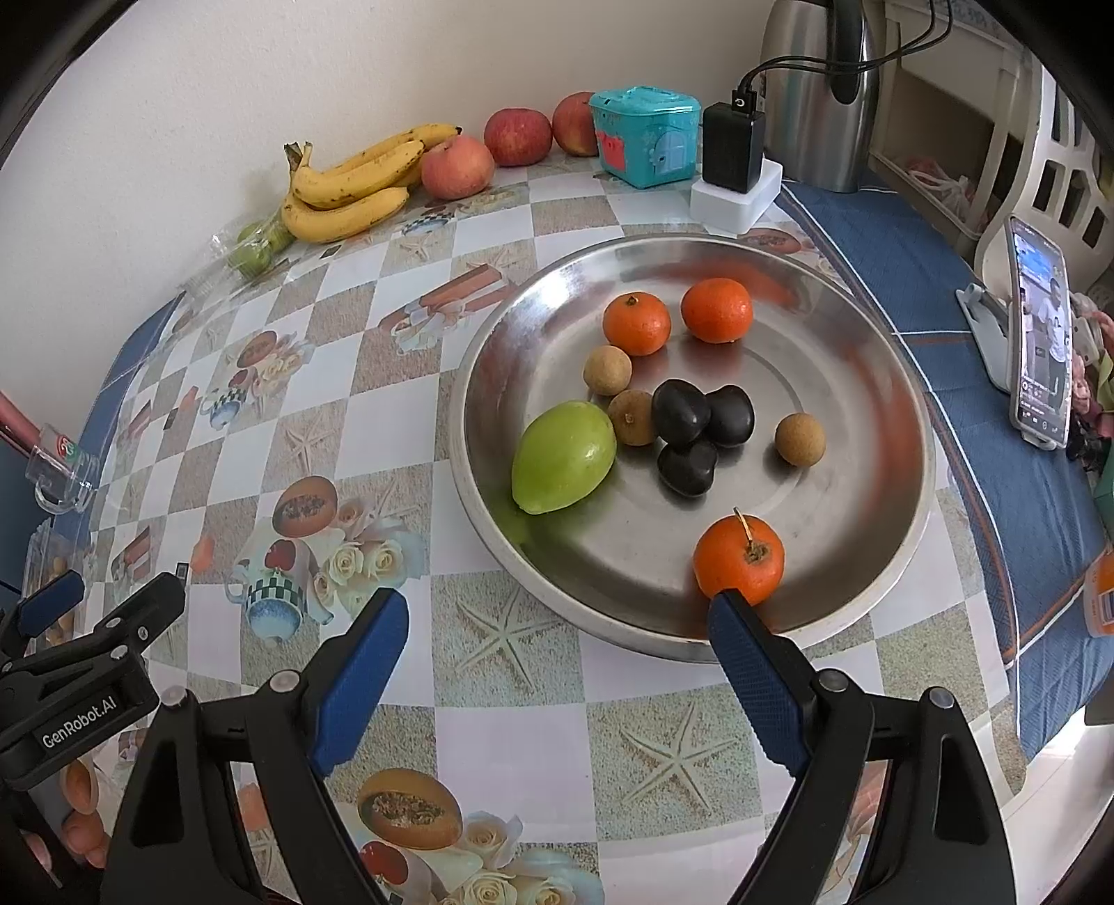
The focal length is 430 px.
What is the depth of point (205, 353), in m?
0.340
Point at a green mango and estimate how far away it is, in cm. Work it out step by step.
Pixel: (566, 450)
Edge pixels: (512, 483), (612, 428)
Span in pixels = √((612 − 512)² + (483 − 428)²) = 114 px
Real span ≈ 4.9 cm
Depth = focal length × real span ÷ span in pixels = 430 × 4.9 ÷ 114 = 18.5 cm
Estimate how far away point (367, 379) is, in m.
0.263
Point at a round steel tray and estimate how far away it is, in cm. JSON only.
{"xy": [605, 560], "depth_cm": 18.4}
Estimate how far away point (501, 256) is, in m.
0.293
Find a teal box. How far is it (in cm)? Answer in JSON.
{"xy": [644, 127], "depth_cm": 25.6}
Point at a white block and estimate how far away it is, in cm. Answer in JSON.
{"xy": [721, 209], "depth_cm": 26.3}
